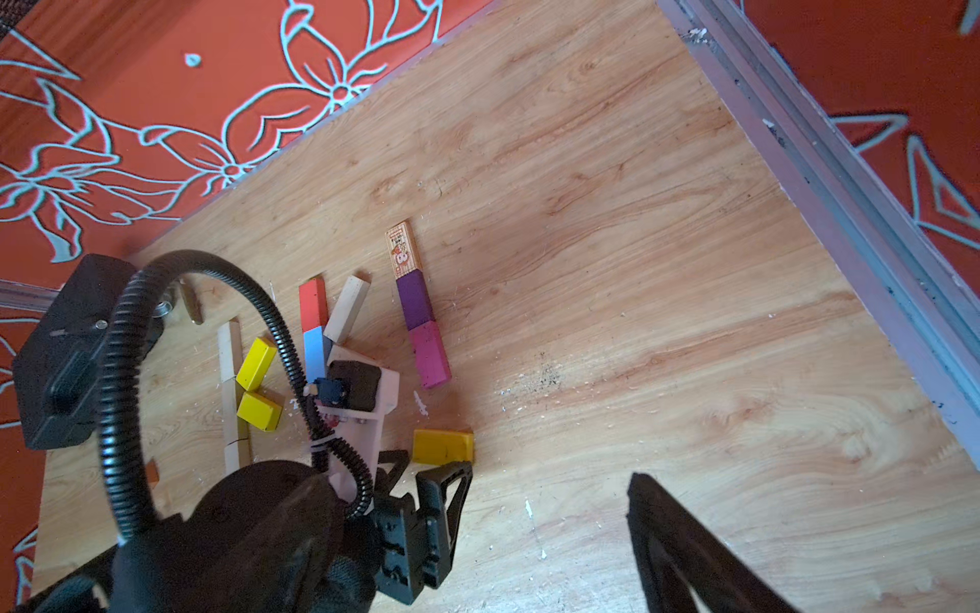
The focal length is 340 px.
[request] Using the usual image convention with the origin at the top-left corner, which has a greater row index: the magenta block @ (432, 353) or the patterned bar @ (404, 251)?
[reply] the magenta block
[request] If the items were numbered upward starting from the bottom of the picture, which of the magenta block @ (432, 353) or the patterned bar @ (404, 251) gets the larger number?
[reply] the patterned bar
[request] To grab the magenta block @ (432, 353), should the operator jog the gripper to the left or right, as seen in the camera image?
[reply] left
